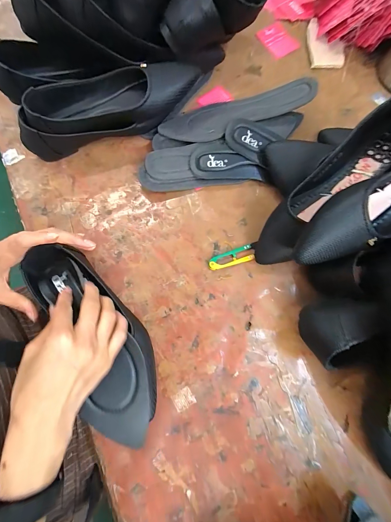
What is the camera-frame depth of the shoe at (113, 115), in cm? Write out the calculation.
Edge pixels: (17, 121), (209, 78)
Real size across the line of sight ≈ 30.5 cm
Size in the image = √((209 − 17)² + (121 − 78)²) = 197 px
Focal length ≈ 230 px
Distance = focal length × real size ÷ size in the image = 230 × 30.5 ÷ 197 = 35.6 cm
